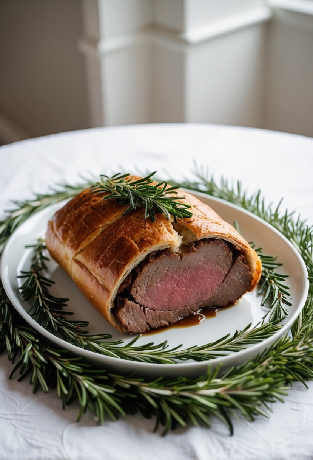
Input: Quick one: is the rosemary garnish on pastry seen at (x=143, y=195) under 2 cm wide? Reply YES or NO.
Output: NO
